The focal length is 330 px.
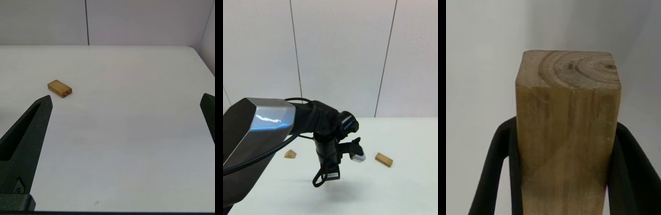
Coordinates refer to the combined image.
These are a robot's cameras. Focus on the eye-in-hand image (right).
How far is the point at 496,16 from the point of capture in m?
0.16

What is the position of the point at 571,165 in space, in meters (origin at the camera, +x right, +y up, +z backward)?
(0.006, -0.018, -0.104)

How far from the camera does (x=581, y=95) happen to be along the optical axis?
3.66 inches

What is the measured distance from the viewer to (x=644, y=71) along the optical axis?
164 mm

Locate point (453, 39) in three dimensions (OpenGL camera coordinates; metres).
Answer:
(-0.049, 0.033, -0.165)

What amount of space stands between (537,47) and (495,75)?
0.089ft

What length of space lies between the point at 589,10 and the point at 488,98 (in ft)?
0.22

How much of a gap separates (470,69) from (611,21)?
0.07 metres

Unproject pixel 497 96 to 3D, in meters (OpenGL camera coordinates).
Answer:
(-0.030, 0.006, -0.178)

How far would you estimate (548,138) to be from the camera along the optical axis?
100mm

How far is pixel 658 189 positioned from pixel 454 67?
12.4 centimetres

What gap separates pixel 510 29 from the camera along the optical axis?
0.525ft

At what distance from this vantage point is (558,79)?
0.10 metres

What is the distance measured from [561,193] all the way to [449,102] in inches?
3.94

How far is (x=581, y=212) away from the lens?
0.371 ft

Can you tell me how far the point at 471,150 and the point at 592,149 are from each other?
116 millimetres

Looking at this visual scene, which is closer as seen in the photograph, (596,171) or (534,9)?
(596,171)

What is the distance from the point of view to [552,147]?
0.10 metres

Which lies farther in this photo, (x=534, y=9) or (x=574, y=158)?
(x=534, y=9)

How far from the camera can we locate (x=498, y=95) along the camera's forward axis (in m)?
0.18

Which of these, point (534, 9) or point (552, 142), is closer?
point (552, 142)
